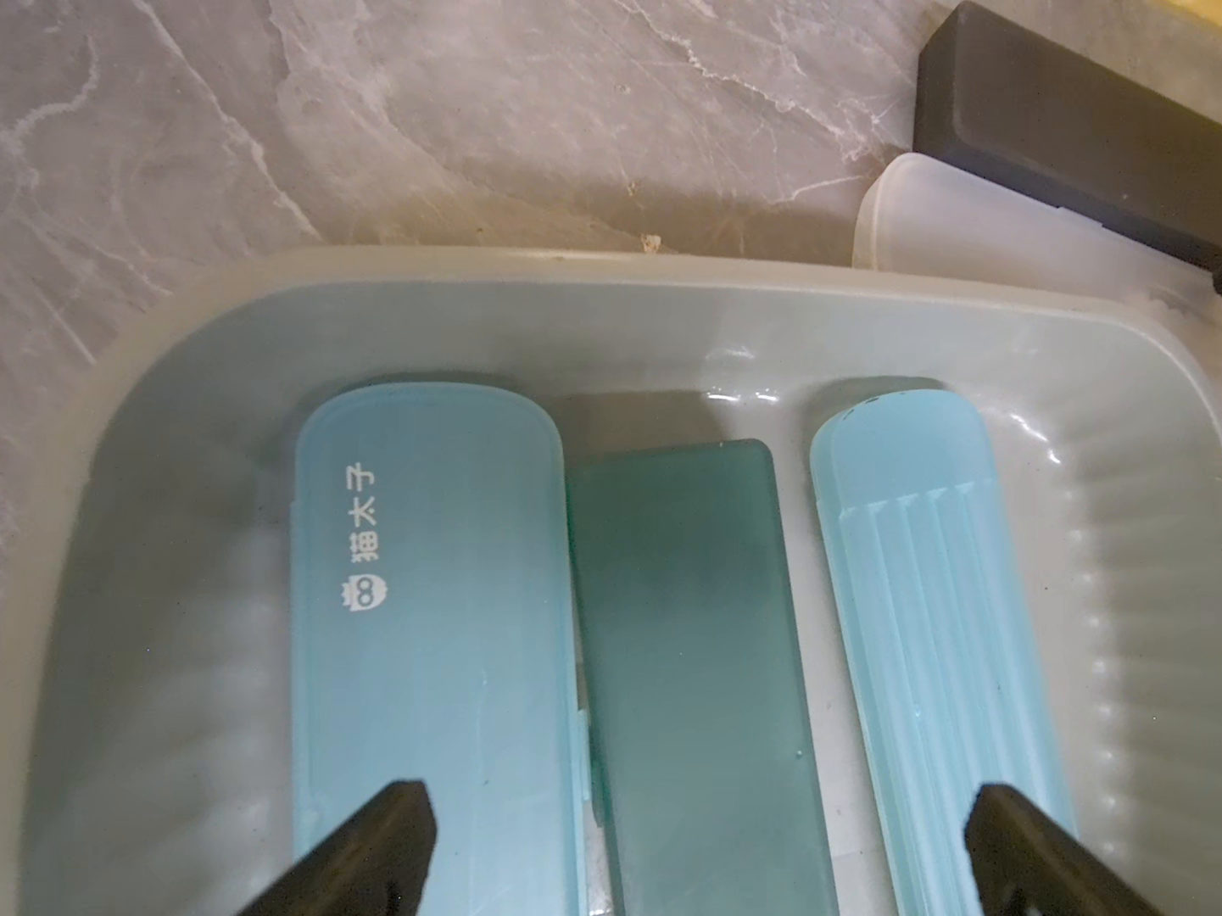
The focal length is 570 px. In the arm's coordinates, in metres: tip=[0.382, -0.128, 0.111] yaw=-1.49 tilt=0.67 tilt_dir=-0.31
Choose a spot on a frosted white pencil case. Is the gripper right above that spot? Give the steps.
Frosted white pencil case: pixel (955, 221)
Going straight down, the gripper lands at: (612, 712)
Error right in the image ≈ 0.165 m
Error up in the image ≈ 0.195 m
Image right, in the arm's axes = (cos(yaw), sin(yaw)) = (cos(-1.49), sin(-1.49)) = (0.081, -0.997)
Image up, in the arm's axes = (-sin(yaw), cos(yaw)) = (0.997, 0.081)
Move = error right × image right + error up × image up = 0.165 × (0.081, -0.997) + 0.195 × (0.997, 0.081) = (0.208, -0.149) m
New position = tip + move = (0.382, -0.128) + (0.208, -0.149) = (0.590, -0.277) m
Length of the move = √(0.208² + (-0.149)²) = 0.256 m
Lined up (within 0.02 m)? 0.256 ≥ 0.02, so no
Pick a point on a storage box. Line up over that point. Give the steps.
Storage box: pixel (162, 353)
Going straight down, the gripper lands at: (612, 712)
Error right in the image ≈ -0.103 m
Error up in the image ≈ 0.083 m
Image right, in the arm's axes = (cos(yaw), sin(yaw)) = (cos(-1.49), sin(-1.49)) = (0.081, -0.997)
Image up, in the arm's axes = (-sin(yaw), cos(yaw)) = (0.997, 0.081)
Move = error right × image right + error up × image up = -0.103 × (0.081, -0.997) + 0.083 × (0.997, 0.081) = (0.074, 0.109) m
New position = tip + move = (0.382, -0.128) + (0.074, 0.109) = (0.456, -0.019) m
Length of the move = √(0.074² + 0.109²) = 0.132 m
Lined up before the move (within 0.02 m)? 0.132 ≥ 0.02, so no
